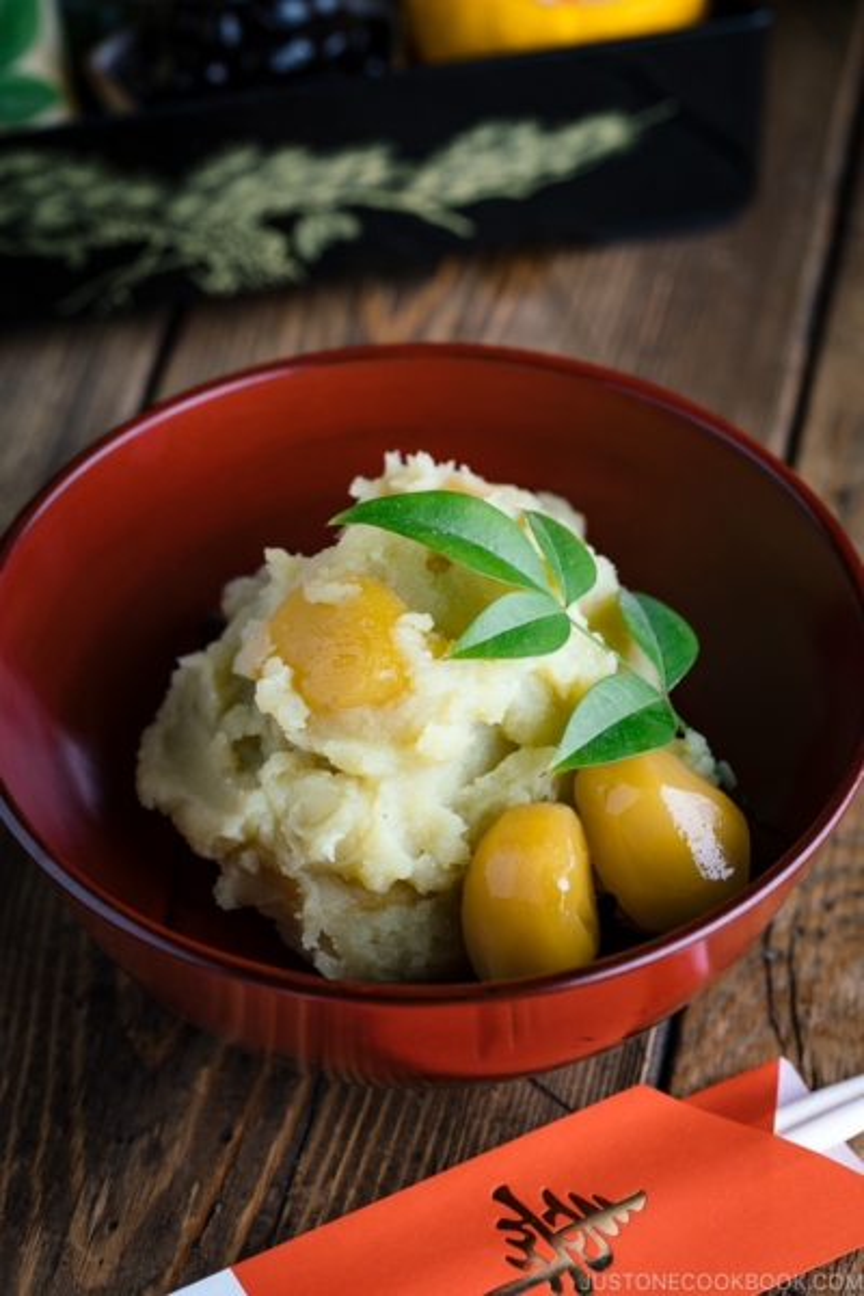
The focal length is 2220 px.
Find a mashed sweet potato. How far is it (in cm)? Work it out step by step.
Pixel: (359, 748)
Edges: (273, 916), (502, 489)
Span in pixels = sqrt((502 - 273)**2 + (916 - 489)**2) = 485 px
Physical span ~ 6.9 cm
Depth = focal length * physical span / span in pixels = 2220 * 6.9 / 485 = 31.6 cm
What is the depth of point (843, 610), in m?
0.333
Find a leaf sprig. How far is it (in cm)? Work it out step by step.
Pixel: (549, 612)
Edges: (385, 495), (679, 729)
Span in pixels = sqrt((679 - 385)**2 + (729 - 495)**2) = 376 px
Physical span ~ 5.2 cm
Depth = focal length * physical span / span in pixels = 2220 * 5.2 / 376 = 30.7 cm
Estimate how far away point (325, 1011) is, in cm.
28.6
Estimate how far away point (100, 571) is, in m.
0.355
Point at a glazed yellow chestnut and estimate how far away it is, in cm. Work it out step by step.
Pixel: (662, 839)
Edges: (599, 765), (718, 903)
Span in pixels = sqrt((718 - 599)**2 + (903 - 765)**2) = 182 px
Physical span ~ 2.6 cm
Depth = focal length * physical span / span in pixels = 2220 * 2.6 / 182 = 31.7 cm
